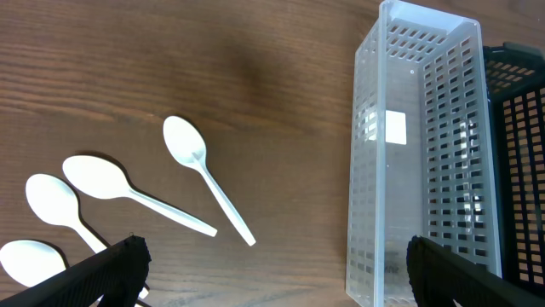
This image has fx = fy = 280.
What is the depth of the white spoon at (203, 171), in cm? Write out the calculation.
Physical size: about 17.2 cm
Edge pixels: (168, 118), (252, 244)
Apparent size = sqrt((252 - 168)^2 + (244 - 118)^2) = 151 px
Distance from the camera = focal length * physical size / apparent size = 280 * 17.2 / 151 = 31.9 cm
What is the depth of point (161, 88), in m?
0.327
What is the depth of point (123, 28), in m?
0.333
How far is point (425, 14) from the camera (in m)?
0.321
